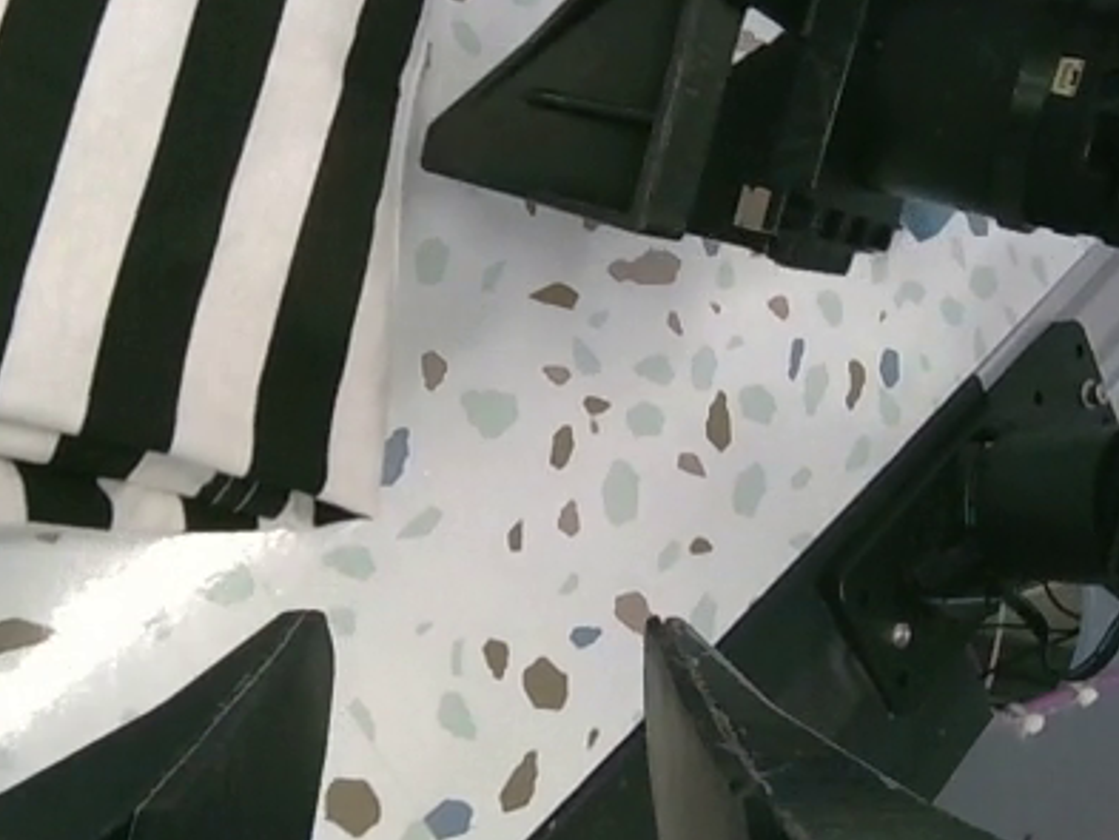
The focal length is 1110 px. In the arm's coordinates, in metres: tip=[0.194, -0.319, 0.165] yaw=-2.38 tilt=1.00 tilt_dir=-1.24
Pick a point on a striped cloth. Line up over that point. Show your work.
Striped cloth: pixel (18, 58)
Where the gripper would land: (160, 561)
Error right in the image ≈ -0.037 m
Error up in the image ≈ 0.118 m
Image right, in the arm's axes = (cos(yaw), sin(yaw)) = (cos(-2.38), sin(-2.38)) = (-0.724, -0.690)
Image up, in the arm's axes = (-sin(yaw), cos(yaw)) = (0.690, -0.724)
Move = error right · image right + error up · image up = -0.037 · (-0.724, -0.690) + 0.118 · (0.690, -0.724) = (0.108, -0.060) m
New position = tip + move = (0.194, -0.319) + (0.108, -0.060) = (0.302, -0.379) m
Distance to move = √(0.108² + (-0.060)²) = 0.124 m
Lined up before moving (within 0.02 m)? 0.124 ≥ 0.02, so no
